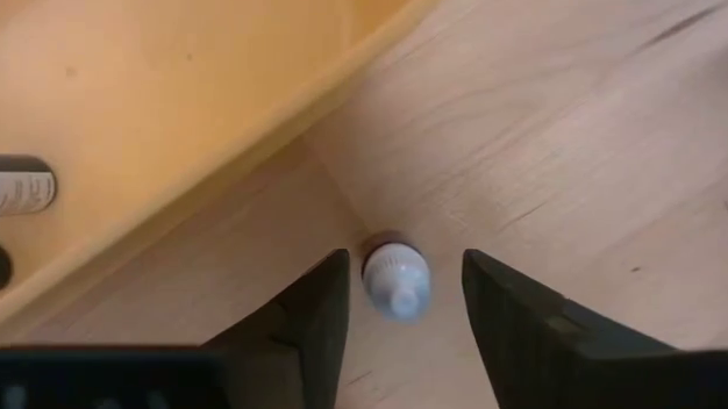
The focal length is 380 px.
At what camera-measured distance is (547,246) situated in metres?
0.128

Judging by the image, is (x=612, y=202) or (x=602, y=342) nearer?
(x=602, y=342)

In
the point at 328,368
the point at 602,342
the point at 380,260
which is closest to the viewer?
the point at 602,342

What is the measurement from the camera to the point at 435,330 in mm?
131

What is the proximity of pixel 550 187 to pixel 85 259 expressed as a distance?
154 millimetres

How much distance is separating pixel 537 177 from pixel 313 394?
0.328 ft

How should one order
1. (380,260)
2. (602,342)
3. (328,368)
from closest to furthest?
1. (602,342)
2. (328,368)
3. (380,260)

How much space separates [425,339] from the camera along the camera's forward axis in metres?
0.131

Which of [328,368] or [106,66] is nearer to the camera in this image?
[328,368]

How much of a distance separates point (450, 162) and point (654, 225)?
7.4cm

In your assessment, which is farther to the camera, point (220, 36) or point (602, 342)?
point (220, 36)

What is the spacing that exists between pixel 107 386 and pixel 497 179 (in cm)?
11.6

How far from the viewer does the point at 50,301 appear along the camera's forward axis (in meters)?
0.124

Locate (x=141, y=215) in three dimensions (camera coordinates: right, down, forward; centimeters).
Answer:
(-7.1, 0.4, 12.0)

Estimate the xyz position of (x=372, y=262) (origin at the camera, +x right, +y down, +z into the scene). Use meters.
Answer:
(0.003, 0.018, 0.119)

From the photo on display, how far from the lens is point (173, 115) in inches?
4.76

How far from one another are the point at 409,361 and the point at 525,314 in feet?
0.251

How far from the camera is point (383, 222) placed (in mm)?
127

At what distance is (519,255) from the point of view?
12.9 cm

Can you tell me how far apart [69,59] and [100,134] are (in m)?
0.025

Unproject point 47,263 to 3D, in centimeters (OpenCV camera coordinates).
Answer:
(-10.5, 1.9, 12.4)

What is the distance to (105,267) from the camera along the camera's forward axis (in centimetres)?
12.5

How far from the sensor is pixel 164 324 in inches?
5.09
